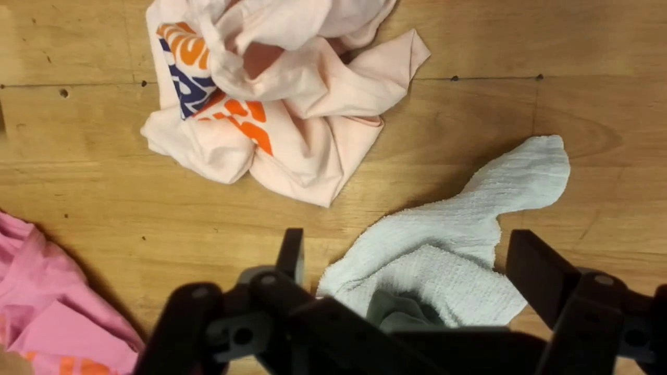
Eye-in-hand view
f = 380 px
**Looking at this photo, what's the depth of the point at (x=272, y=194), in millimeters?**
380 millimeters

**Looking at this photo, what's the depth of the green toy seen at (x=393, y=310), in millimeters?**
326 millimeters

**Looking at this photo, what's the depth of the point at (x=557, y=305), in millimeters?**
127 millimeters

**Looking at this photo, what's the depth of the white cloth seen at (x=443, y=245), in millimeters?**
346 millimeters

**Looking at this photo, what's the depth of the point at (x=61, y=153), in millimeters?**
403 millimeters

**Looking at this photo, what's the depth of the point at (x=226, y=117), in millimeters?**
308 millimeters

